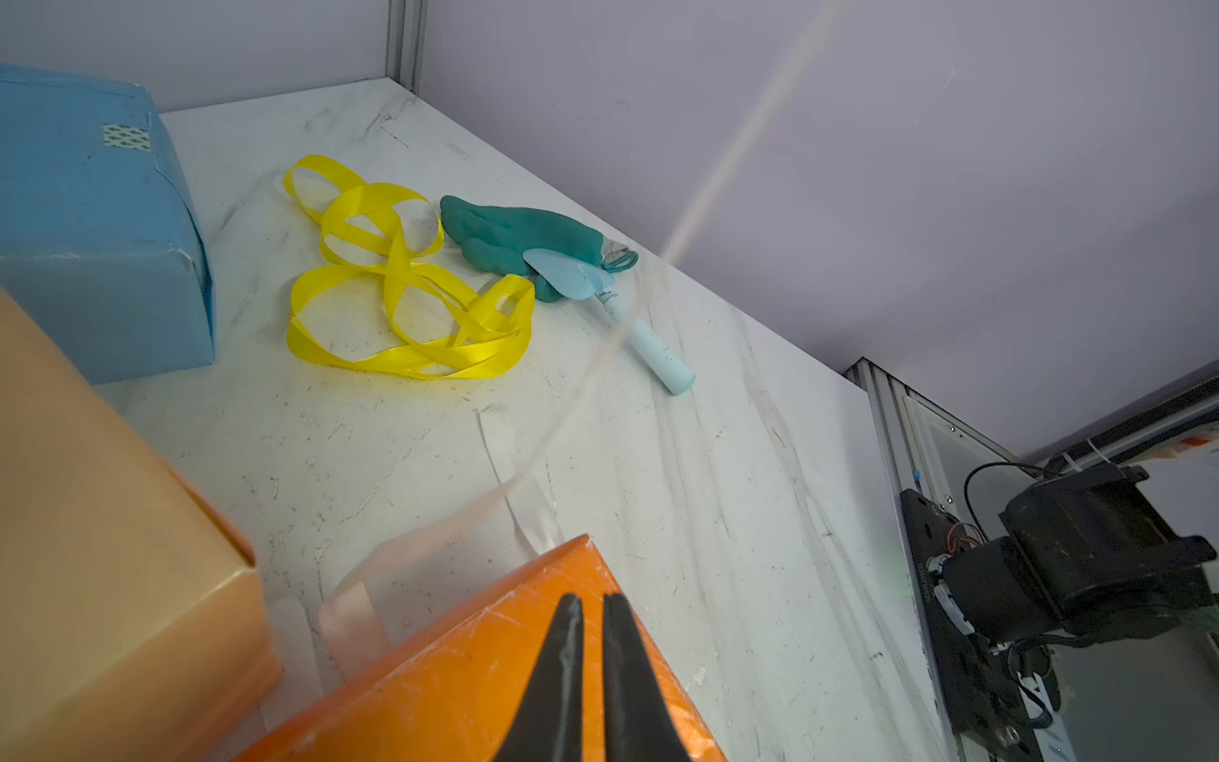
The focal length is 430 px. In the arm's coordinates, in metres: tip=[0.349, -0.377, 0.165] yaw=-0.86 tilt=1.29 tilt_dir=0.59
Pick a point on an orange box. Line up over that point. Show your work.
Orange box: pixel (137, 655)
Going straight down, the gripper lands at: (476, 730)
Gap right in the picture: about -0.084 m
Gap up in the picture: about -0.011 m (measured in the arm's xy plane; from this camera angle, the point appears above the landing spot)
Picture right, in the arm's axes = (cos(yaw), sin(yaw)) = (cos(-0.86), sin(-0.86)) = (0.652, -0.758)
Picture up, in the arm's axes = (-sin(yaw), cos(yaw)) = (0.758, 0.652)
Move = gap right * picture right + gap up * picture up = -0.084 * (0.652, -0.758) + (-0.011) * (0.758, 0.652) = (-0.063, 0.057) m
New position = tip + move = (0.349, -0.377) + (-0.063, 0.057) = (0.286, -0.320) m
Length of the move = sqrt((-0.063)^2 + 0.057^2) = 0.085 m
Lined up to begin with (within 0.02 m)? 0.085 >= 0.02, so no
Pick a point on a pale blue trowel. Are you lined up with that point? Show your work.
Pale blue trowel: pixel (578, 279)
Going straight down, the gripper lands at: (476, 730)
Gap right in the picture: about 0.023 m
Gap up in the picture: about 0.303 m
Picture right, in the arm's axes = (cos(yaw), sin(yaw)) = (cos(-0.86), sin(-0.86)) = (0.652, -0.758)
Picture up, in the arm's axes = (-sin(yaw), cos(yaw)) = (0.758, 0.652)
Move = gap right * picture right + gap up * picture up = 0.023 * (0.652, -0.758) + 0.303 * (0.758, 0.652) = (0.245, 0.180) m
New position = tip + move = (0.349, -0.377) + (0.245, 0.180) = (0.594, -0.197) m
Length of the move = sqrt(0.245^2 + 0.180^2) = 0.304 m
Lined up (within 0.02 m)? 0.304 >= 0.02, so no
